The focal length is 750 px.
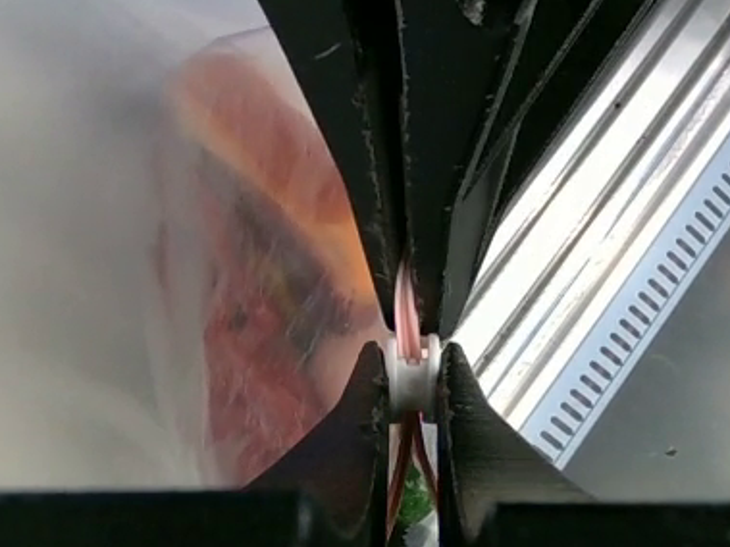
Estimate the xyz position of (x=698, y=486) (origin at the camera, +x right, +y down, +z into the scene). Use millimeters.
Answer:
(223, 143, 486)

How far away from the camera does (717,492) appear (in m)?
0.489

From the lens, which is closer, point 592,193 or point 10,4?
point 10,4

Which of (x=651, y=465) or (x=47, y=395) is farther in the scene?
(x=651, y=465)

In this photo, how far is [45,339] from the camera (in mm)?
418

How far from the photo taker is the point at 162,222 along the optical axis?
42.7cm

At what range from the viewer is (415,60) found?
0.102 metres

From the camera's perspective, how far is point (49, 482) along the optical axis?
419 mm

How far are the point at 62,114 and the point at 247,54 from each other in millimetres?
104

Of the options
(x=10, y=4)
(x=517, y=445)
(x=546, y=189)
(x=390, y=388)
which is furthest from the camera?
(x=546, y=189)

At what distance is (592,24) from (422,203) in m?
0.044

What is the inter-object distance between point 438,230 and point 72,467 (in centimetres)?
35.9

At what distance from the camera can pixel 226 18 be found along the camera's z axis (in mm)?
431

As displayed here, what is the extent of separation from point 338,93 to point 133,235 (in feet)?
1.093

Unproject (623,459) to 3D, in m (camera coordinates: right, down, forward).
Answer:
(0.168, 0.121, 0.477)

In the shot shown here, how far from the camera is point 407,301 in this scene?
14.2cm

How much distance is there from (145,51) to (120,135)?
0.049 m

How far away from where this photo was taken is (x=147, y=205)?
16.75 inches

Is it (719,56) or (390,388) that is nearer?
(390,388)

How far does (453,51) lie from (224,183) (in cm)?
34.7

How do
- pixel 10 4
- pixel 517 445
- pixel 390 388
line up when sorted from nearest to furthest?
pixel 517 445, pixel 390 388, pixel 10 4

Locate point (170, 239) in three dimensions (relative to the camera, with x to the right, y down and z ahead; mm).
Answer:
(-107, -19, 428)

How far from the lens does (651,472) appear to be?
48.1 cm
